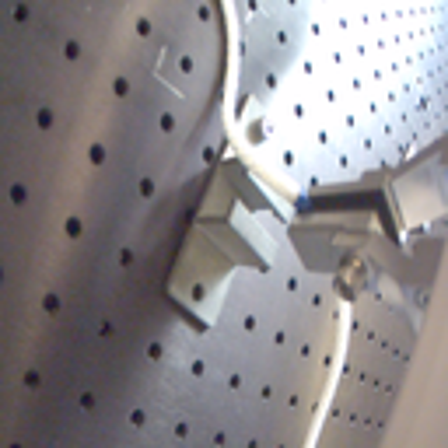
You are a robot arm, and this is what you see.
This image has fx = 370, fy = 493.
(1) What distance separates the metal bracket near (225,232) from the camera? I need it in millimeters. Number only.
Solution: 155
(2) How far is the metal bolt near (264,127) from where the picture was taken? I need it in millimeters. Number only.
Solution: 185
